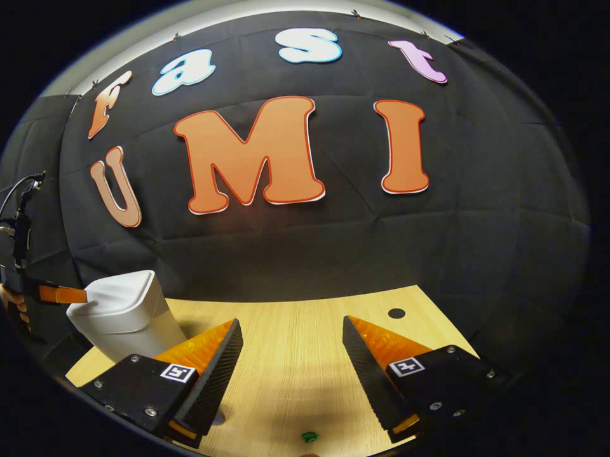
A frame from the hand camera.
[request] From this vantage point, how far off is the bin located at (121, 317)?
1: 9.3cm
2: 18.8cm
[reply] 2
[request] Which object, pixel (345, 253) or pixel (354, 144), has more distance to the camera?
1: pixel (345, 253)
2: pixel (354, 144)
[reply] 1
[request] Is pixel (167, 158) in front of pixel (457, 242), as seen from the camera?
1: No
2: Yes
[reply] 2
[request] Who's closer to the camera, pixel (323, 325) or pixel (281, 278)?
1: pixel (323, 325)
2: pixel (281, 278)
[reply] 1
